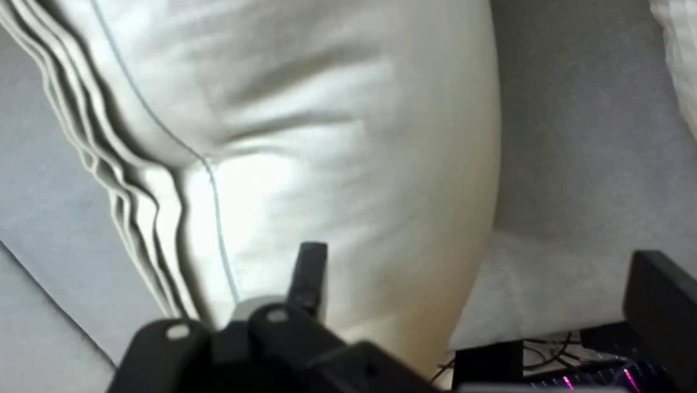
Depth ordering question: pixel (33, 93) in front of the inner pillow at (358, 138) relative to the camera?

No.

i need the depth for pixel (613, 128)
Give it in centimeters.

Looks like 39.3 cm.

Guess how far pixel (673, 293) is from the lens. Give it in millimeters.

It's roughly 133 mm from the lens.

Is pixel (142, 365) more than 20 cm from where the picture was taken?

No.

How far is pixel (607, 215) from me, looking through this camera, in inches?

About 17.3 in.

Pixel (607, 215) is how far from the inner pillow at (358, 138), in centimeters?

About 33.0 cm.

